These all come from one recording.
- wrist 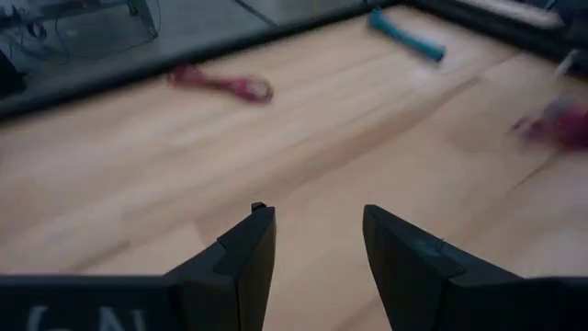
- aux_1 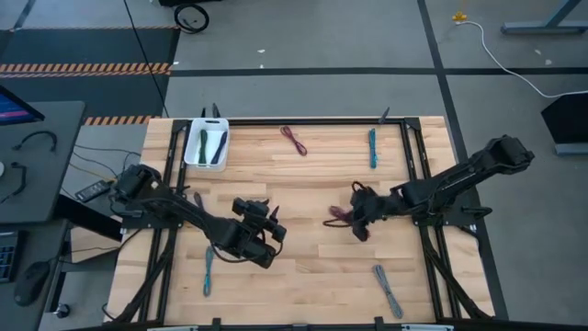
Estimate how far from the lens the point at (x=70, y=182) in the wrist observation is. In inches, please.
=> About 11.4 inches from the camera.
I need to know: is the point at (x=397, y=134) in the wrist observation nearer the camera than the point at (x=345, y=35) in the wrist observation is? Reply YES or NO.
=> YES
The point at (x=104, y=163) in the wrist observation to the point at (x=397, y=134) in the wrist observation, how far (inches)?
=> That's roughly 12.4 inches.
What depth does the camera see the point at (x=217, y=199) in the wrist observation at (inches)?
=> 10.8 inches or so.
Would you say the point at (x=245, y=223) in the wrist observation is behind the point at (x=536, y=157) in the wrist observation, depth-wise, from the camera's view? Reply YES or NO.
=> NO
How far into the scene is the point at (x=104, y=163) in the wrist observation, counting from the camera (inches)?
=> Its depth is about 12.1 inches.
